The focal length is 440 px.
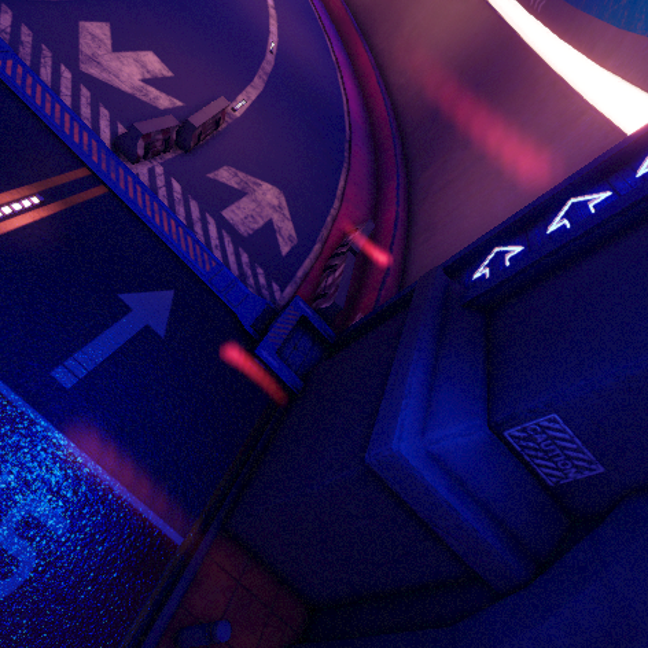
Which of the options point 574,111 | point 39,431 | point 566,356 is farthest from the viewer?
point 574,111

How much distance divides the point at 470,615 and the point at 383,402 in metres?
2.65

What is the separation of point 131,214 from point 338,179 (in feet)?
33.4

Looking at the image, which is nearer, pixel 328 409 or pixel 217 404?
pixel 328 409

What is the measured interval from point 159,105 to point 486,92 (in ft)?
42.3

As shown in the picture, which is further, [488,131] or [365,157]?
[365,157]

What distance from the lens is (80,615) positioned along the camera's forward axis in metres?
5.54

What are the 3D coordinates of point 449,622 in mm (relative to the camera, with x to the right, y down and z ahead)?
(1510, 3577, 5533)

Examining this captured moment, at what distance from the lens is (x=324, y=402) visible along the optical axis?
7.81m

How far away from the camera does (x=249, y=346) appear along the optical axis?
9.63m

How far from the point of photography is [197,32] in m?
15.4

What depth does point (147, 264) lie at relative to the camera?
28.9 feet

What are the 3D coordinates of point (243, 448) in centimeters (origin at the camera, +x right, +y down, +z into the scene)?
(-150, 228, 829)

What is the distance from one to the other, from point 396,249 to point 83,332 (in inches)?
385

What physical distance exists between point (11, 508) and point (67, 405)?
1471mm

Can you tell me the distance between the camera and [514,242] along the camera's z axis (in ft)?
26.3

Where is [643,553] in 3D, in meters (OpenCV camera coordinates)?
(3.05, 2.18, 4.37)

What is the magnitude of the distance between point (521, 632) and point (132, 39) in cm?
1576

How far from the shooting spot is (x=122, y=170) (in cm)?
946

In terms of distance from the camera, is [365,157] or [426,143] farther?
[365,157]

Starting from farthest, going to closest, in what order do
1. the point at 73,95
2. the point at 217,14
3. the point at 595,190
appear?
the point at 217,14 > the point at 73,95 > the point at 595,190

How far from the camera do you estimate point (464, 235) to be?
11997 mm

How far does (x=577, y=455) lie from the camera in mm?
4756
